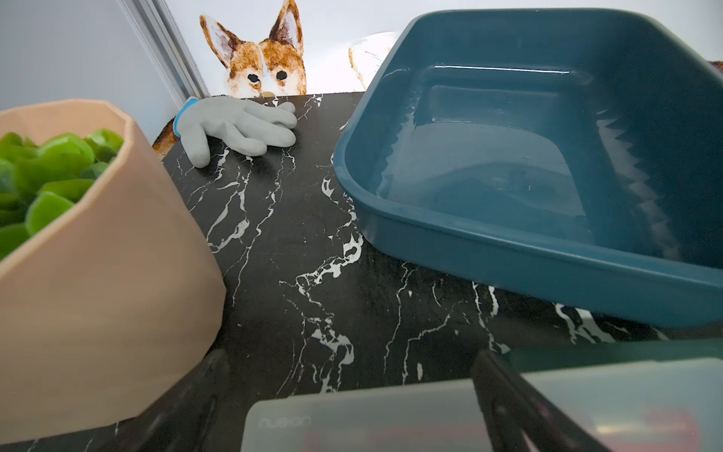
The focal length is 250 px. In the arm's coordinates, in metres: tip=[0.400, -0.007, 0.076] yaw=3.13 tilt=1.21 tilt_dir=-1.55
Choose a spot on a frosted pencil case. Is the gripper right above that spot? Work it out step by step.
Frosted pencil case: pixel (360, 422)
Spot straight below the gripper: (359, 385)
Gap right in the image: about 0.001 m
Gap up in the image: about -0.013 m
Image right, in the arm's axes = (cos(yaw), sin(yaw)) = (cos(3.13), sin(3.13)) = (-1.000, 0.012)
Image up, in the arm's axes = (-sin(yaw), cos(yaw)) = (-0.012, -1.000)
Move = gap right * image right + gap up * image up = 0.001 * (-1.000, 0.012) + (-0.013) * (-0.012, -1.000) = (-0.001, 0.013) m
Target = tip + move = (0.400, -0.007) + (-0.001, 0.013) = (0.399, 0.006) m
Distance to move = sqrt((-0.001)^2 + 0.013^2) = 0.013 m
Lined up (within 0.02 m)? 0.013 < 0.02, so yes
